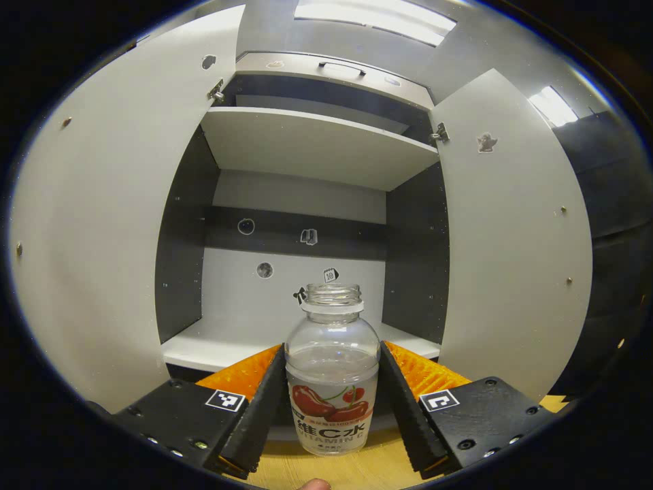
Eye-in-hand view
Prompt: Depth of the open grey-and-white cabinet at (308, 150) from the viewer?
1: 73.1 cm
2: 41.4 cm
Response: 2

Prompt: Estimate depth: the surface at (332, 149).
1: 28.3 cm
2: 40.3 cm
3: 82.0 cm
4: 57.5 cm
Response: 2

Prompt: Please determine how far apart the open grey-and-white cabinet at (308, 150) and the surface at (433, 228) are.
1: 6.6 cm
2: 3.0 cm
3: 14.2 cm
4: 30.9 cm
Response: 4

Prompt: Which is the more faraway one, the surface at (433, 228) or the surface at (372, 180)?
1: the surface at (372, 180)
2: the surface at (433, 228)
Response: 1

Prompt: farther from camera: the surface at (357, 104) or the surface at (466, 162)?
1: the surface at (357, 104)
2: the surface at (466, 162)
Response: 1

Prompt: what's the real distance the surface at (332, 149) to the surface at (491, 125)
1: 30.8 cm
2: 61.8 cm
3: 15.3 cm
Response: 1

